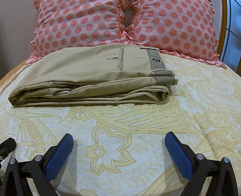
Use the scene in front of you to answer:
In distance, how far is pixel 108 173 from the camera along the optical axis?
0.084 m

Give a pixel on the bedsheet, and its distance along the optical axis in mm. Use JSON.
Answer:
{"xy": [137, 129], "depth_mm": 119}

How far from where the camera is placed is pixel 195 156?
60 millimetres

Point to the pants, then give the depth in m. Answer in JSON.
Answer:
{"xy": [91, 83], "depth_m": 0.151}

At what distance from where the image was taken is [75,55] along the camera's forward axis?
24.6cm

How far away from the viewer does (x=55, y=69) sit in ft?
0.713

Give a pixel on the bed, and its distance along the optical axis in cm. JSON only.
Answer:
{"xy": [208, 111], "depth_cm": 13.3}

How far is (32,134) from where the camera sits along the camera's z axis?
0.358ft

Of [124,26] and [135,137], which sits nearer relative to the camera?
[135,137]

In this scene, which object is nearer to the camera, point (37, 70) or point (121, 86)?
point (121, 86)

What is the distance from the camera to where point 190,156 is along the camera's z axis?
62mm

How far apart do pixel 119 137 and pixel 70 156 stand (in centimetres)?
5.6

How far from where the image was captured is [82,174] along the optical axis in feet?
0.264

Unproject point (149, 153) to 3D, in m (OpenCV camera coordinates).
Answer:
(0.029, 0.055, 0.098)

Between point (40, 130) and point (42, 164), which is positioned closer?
point (42, 164)

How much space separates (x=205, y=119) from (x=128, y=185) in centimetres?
13.4

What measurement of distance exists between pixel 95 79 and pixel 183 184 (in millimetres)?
167

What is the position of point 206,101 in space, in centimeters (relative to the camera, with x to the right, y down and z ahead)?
(15.4, 0.3, 15.4)

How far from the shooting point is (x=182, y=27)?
295 mm

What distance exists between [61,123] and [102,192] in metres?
0.097
